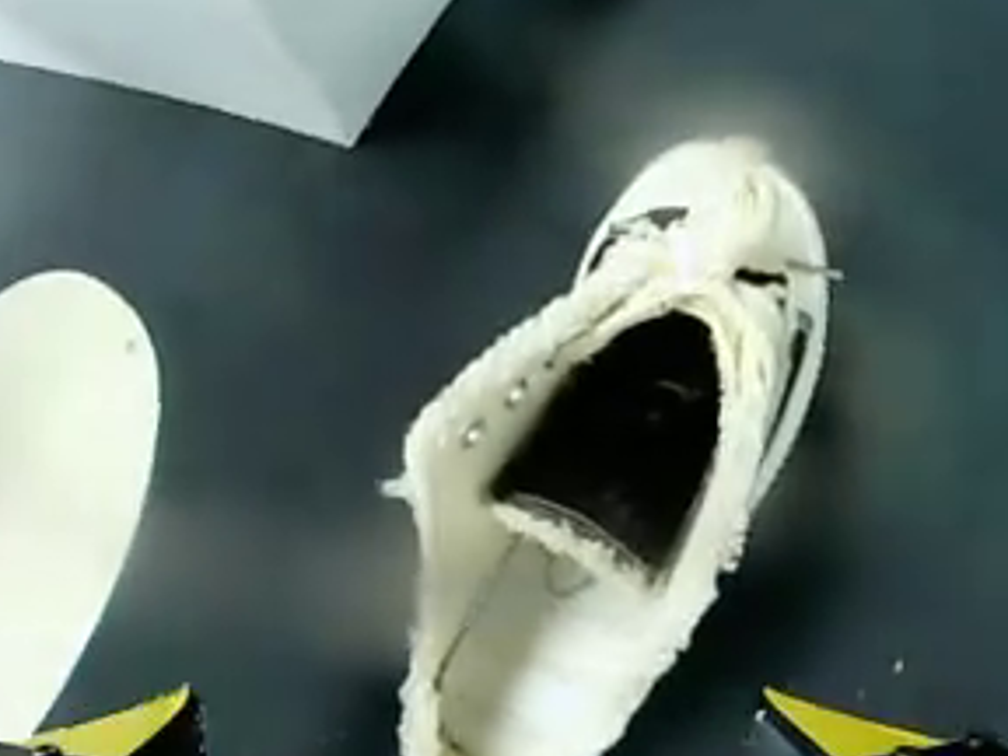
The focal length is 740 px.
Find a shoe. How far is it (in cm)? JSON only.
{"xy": [593, 467], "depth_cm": 23.1}
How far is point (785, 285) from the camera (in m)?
0.227
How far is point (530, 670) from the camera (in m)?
0.258
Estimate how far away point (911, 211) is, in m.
0.281
